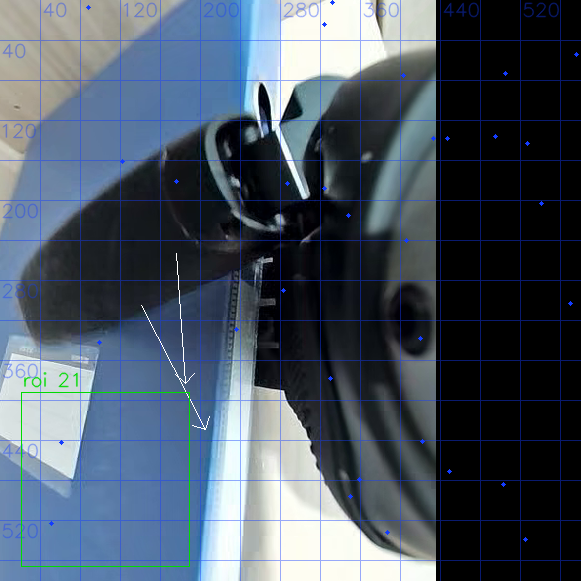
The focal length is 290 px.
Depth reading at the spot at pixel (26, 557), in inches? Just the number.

4.7

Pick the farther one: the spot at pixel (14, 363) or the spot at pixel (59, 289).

spot at pixel (14, 363)

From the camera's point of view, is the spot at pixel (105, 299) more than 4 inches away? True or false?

false

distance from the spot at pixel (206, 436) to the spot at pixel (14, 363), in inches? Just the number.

5.5

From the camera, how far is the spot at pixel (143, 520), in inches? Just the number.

3.8

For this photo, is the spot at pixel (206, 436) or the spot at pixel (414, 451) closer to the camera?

spot at pixel (414, 451)

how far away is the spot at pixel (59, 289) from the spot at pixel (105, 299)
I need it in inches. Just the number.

0.7

